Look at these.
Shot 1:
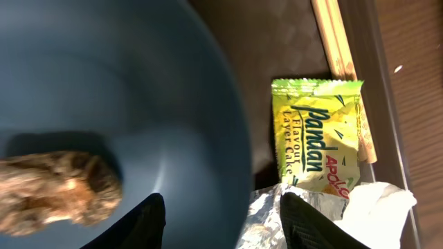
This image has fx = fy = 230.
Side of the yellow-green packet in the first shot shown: right.
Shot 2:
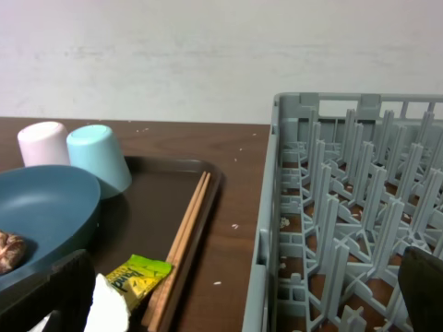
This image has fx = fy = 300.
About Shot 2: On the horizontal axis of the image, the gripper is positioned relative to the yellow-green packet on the right.
